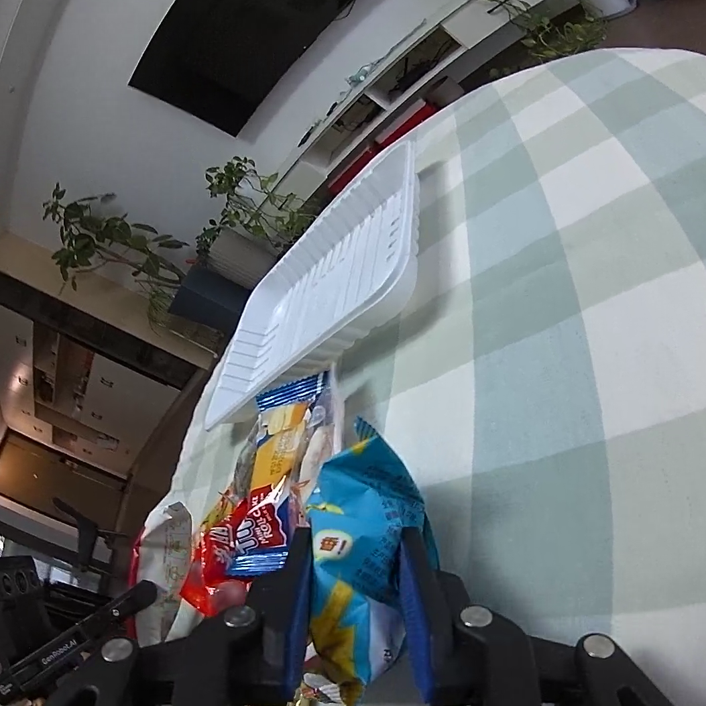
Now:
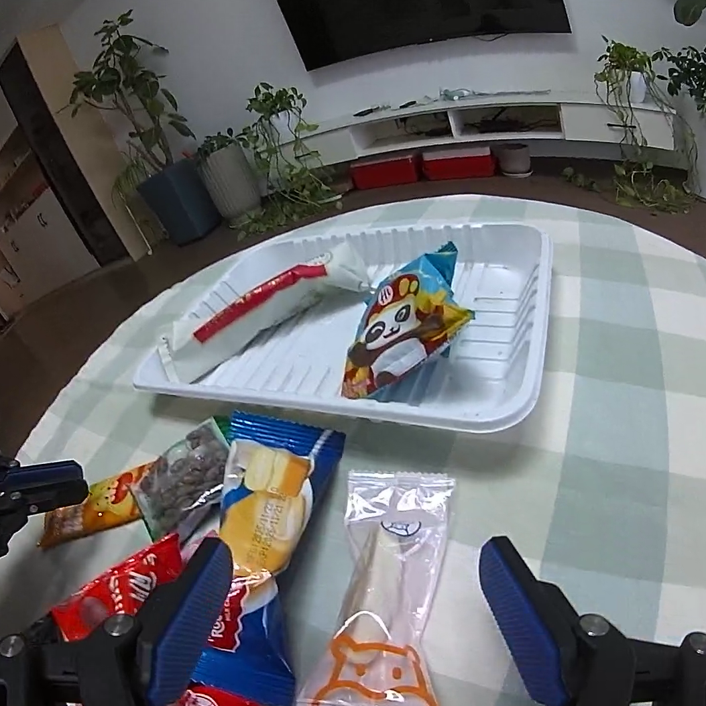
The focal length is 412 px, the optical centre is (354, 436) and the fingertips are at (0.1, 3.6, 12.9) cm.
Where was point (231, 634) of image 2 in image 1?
[277, 531]
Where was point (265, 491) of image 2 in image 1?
[281, 430]
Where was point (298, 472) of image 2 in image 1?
[301, 408]
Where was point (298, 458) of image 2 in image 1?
[302, 400]
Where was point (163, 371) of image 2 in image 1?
[219, 408]
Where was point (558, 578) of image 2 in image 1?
[487, 363]
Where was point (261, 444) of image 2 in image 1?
[278, 406]
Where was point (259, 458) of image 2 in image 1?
[276, 413]
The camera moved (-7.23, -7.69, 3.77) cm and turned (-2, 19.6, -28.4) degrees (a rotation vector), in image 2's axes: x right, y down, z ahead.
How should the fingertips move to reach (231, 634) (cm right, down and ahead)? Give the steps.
Same point in image 1: (277, 531)
Lens distortion: too large to triangulate
Estimated depth ≈ 14.3 cm
Right of the camera ≈ -4.8 cm
Down from the camera ≈ 7.8 cm
From the fingertips = (right, down, depth) − fingertips = (-4.8, 7.8, 14.3) − (0.1, 3.6, 12.9) = (-4.9, 4.2, 1.4) cm
If I closed now, would that point be between the fingertips? no
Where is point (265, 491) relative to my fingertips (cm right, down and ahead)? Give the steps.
Same point in image 1: (281, 430)
Lens distortion: small
Corrected for the turn = (281, 430) rotated by (2, -19.6, 28.4) degrees = (143, 338)
Disparity in y = 338 − 491 = -153 px
Pixels from centre = 338 − 436 = -98 px
Depth = (focal length × move down − pixels from centre × move ahead) / disparity = (412 × (-7.69) − (-98) × 3.77) / (-153) = (-3168.28 − (-369.46)) / (-153) = -2798.82 / (-153) = 18.3 cm
Right of the camera = (x − centre x) × depth / focal length = (265 − 354) × 18.3 / 412 = -4.0 cm
Down from the camera = (y − centre y) × depth / focal length = (491 − 436) × 18.3 / 412 = 2.4 cm
From the fingertips = (right, down, depth) − fingertips = (-4.0, 2.4, 18.3) − (0.1, 3.6, 12.9) = (-4.1, -1.2, 5.4) cm
If I closed now, would that point be between the fingertips? no
